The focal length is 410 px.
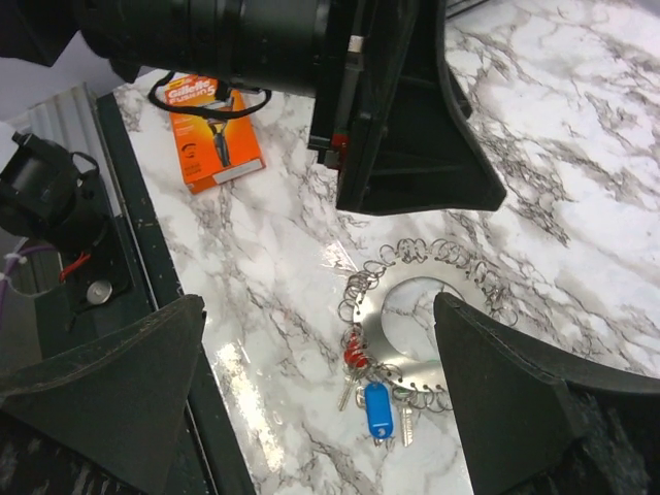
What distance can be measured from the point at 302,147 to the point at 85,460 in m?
0.472

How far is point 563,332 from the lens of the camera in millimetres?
375

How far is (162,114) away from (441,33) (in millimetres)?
547

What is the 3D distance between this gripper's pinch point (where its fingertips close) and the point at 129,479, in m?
0.077

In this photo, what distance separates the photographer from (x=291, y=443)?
364 mm

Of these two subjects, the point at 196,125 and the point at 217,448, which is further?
the point at 196,125

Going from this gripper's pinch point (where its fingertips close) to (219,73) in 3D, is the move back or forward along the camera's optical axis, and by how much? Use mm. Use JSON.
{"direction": "forward", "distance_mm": 34}

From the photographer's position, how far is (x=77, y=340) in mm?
436

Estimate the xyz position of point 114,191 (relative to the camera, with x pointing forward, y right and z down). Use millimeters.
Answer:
(529, -287, -77)

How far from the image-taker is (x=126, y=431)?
9.3cm

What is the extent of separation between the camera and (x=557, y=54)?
532 mm

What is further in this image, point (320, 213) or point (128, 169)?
point (128, 169)

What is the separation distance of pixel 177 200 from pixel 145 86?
0.780 ft

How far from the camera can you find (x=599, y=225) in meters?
0.417

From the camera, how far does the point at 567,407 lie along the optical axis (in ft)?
0.211

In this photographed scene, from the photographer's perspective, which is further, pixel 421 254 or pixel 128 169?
pixel 128 169

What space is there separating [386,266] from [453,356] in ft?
1.002

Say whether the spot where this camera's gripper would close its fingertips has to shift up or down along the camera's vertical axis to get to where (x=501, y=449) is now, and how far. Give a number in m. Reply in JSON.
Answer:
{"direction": "down", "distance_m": 0.025}

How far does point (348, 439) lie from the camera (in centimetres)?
36.0

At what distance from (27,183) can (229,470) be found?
324 mm

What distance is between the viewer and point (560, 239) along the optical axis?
0.416m

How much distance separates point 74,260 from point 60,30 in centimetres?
36.8

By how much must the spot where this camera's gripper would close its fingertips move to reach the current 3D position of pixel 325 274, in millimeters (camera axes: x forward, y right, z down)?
(286, -2, 7)

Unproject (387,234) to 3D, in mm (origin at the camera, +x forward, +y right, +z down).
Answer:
(446, 60, -17)

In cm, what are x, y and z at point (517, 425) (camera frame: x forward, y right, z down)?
(8.2, 3.8, 3.6)

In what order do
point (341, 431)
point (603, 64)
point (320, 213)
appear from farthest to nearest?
point (603, 64), point (320, 213), point (341, 431)

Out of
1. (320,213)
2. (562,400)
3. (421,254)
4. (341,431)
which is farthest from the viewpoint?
(320,213)
